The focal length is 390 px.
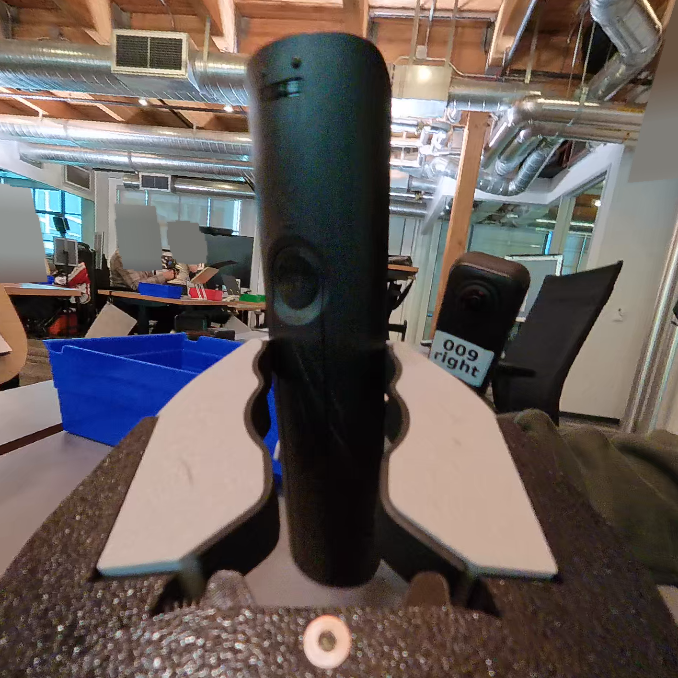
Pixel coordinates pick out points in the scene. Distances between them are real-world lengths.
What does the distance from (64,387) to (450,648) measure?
1.551 feet

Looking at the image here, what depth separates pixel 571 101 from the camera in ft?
10.461

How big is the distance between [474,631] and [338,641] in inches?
0.70

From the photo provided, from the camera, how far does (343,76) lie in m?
0.101

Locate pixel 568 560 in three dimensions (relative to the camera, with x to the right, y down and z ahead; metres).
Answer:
(0.037, 0.036, 0.060)

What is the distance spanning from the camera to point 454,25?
3.611 meters

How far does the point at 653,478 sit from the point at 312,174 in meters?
0.367

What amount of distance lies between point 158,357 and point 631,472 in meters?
0.556

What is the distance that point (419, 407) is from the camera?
0.309 ft

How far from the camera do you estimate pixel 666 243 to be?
11.880 feet

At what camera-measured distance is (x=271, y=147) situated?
107 millimetres

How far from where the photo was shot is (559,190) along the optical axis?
4940mm

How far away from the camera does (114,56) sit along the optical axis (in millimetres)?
3530

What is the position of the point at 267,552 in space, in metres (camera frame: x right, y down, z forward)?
(-0.015, 0.043, 0.072)

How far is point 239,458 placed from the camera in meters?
0.078

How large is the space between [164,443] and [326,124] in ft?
0.282

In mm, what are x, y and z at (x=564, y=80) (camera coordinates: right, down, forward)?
(1987, -2250, 3761)

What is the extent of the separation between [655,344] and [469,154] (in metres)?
2.417
